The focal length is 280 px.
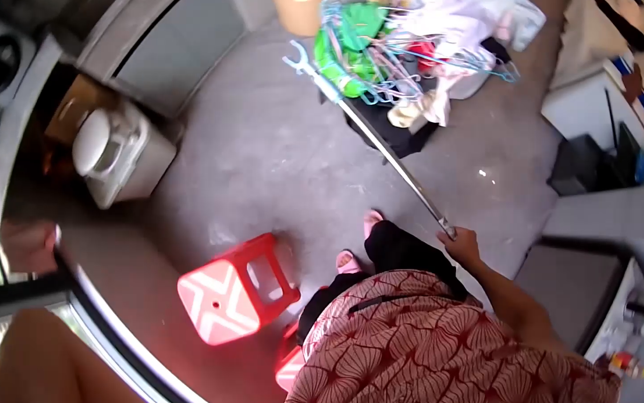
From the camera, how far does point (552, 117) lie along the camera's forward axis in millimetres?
1076

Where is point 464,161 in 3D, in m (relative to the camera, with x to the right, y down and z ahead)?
(0.693, -0.196, 1.197)

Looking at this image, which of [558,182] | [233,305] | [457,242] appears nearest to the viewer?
[457,242]

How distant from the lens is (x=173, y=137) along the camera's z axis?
50.87 inches

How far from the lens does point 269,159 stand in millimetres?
1291

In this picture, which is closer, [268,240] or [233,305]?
[233,305]

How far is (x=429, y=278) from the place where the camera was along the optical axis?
0.402 meters

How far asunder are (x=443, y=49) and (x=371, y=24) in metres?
0.225

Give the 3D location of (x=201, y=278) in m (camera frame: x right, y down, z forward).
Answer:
(-0.413, 0.256, 0.840)

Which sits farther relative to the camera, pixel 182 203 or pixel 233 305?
pixel 182 203

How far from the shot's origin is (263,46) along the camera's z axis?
126.0 centimetres

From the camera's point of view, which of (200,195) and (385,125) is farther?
(200,195)

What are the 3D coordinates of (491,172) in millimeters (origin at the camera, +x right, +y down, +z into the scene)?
(837, -146, 1171)

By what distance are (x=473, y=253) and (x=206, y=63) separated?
5.012 ft

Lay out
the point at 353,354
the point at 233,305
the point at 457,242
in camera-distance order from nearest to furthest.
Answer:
the point at 353,354, the point at 457,242, the point at 233,305

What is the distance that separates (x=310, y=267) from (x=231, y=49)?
1237 millimetres

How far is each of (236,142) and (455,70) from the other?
1018mm

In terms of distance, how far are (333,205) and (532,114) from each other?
3.994ft

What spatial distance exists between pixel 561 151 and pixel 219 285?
178.5 centimetres

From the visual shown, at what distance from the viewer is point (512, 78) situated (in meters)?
0.604

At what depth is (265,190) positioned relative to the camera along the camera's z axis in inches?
50.33

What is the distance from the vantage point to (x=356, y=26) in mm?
693

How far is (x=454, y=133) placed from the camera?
1.184 metres
